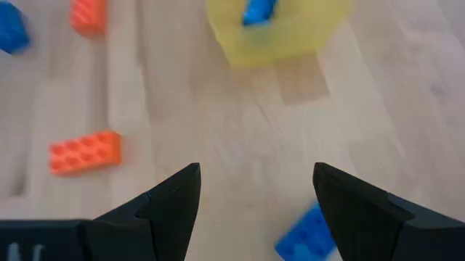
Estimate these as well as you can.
### Homework: in the wrist camera image, how far above or below the gripper axis is the yellow bin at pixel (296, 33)? Round it.
up 0.06 m

### Robot hand: nearer to the orange brick at pixel (91, 151) or to the blue block at pixel (306, 245)?
the blue block

### Where is the yellow bin left-right relative to the gripper fingers, and how far? Round it.
right 0.05 m

### What's the camera depth reading for the yellow bin? Round it.
around 0.21 m

